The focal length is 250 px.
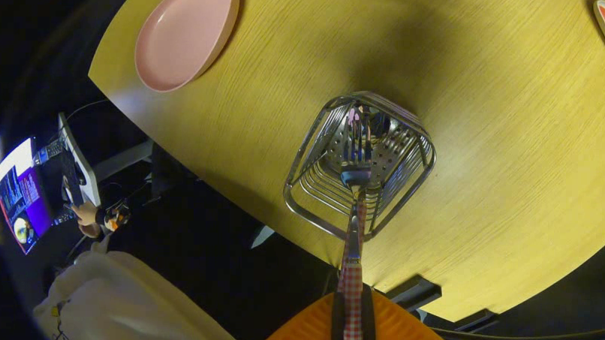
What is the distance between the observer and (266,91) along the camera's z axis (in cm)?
26.0

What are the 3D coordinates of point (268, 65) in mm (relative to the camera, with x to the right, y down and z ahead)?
(-43, -130, 246)

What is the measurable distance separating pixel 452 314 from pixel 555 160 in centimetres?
32.3

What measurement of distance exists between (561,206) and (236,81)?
42.5 cm

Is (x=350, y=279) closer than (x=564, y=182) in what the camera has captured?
Yes

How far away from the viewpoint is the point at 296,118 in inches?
10.20

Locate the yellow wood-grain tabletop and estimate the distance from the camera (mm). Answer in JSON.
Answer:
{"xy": [507, 145], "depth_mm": 180}

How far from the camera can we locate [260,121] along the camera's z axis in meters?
0.278

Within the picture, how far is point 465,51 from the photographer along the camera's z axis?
16.5 centimetres

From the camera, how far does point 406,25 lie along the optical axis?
17.8cm

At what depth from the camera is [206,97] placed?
0.294 metres

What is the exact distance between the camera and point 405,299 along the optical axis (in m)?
0.281

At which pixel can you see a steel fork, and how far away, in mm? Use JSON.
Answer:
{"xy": [354, 221], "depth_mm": 154}

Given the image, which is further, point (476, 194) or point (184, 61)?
point (184, 61)

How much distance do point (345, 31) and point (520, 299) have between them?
500 millimetres

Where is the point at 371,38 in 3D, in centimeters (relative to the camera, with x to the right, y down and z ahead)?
(5.5, -14.6, 19.6)

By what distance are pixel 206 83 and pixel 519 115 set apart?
1.167 feet

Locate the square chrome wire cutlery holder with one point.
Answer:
(320,201)

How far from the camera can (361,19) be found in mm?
191

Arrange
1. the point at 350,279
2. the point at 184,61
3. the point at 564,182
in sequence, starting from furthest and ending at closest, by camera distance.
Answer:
the point at 184,61
the point at 564,182
the point at 350,279
